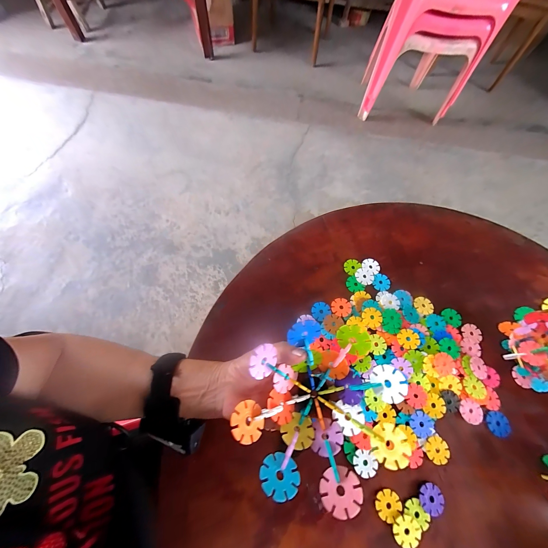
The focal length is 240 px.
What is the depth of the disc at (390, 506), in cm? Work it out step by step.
Endpoints: (388, 488), (388, 524)
Physical span ≈ 4.5 cm
Span in the image = 524 − 488 = 36 px
Distance = focal length × physical span / span in the image = 240 × 4.5 / 36 = 30.0 cm
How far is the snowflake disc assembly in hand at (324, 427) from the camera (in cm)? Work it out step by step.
Endpoints: (349, 338), (348, 519)
Physical span ≈ 16.5 cm
Span in the image = √((349 − 348)² + (519 − 338)²) = 181 px
Distance = focal length × physical span / span in the image = 240 × 16.5 / 181 = 21.9 cm
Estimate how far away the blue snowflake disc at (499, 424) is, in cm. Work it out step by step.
Endpoints: (498, 411), (498, 437)
Physical span ≈ 3.8 cm
Span in the image = 437 − 411 = 26 px
Distance = focal length × physical span / span in the image = 240 × 3.8 / 26 = 35.1 cm
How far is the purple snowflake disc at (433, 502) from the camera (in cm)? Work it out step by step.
Endpoints: (431, 482), (431, 517)
Physical span ≈ 4.4 cm
Span in the image = 517 − 482 = 35 px
Distance = focal length × physical span / span in the image = 240 × 4.4 / 35 = 30.2 cm
